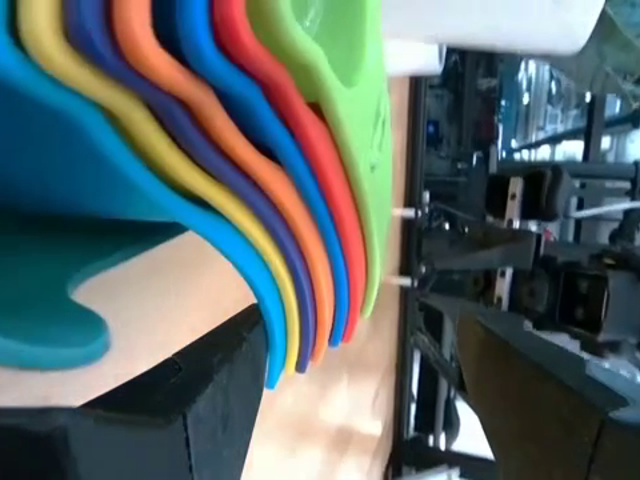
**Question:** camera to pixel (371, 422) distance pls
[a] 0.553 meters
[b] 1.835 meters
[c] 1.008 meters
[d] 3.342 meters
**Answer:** a

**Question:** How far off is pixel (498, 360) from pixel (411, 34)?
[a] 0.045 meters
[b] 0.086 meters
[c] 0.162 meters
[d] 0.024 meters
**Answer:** c

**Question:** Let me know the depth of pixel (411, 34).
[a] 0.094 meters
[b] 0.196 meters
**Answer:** b

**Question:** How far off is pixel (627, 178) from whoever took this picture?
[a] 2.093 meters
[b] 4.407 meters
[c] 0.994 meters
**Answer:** c

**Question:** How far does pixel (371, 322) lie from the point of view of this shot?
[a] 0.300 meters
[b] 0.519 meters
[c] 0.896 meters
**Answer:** b

